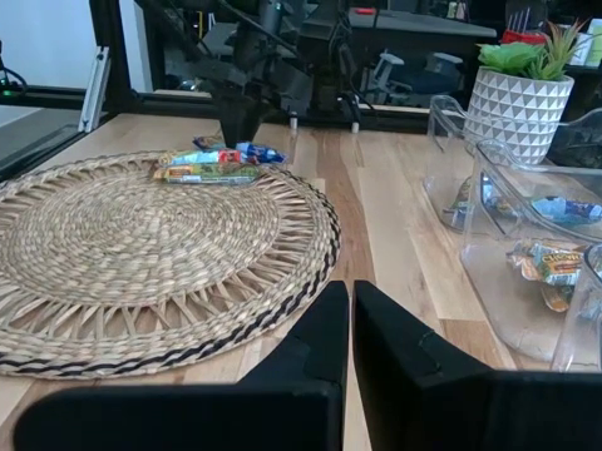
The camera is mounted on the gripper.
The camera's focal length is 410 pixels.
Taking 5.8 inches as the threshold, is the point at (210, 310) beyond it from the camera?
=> yes
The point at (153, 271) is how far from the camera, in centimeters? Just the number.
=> 33
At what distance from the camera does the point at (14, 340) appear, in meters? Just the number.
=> 0.26
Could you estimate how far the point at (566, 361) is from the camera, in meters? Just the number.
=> 0.24
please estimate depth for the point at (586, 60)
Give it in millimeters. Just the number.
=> 2094
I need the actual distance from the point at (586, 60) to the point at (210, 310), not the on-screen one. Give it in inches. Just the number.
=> 100
